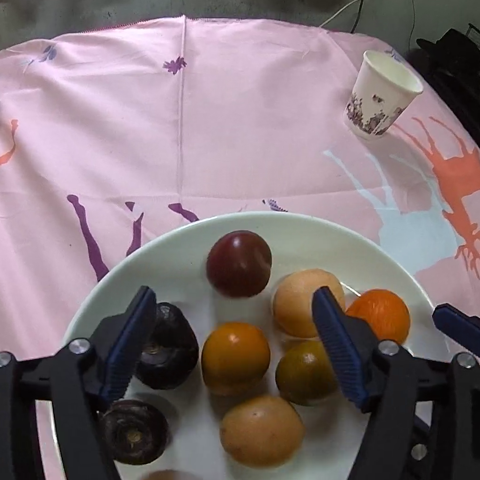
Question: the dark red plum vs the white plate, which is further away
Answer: the white plate

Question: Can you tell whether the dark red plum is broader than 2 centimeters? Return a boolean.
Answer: true

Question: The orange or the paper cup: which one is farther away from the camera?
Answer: the paper cup

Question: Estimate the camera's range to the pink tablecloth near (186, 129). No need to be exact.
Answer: 27 centimeters

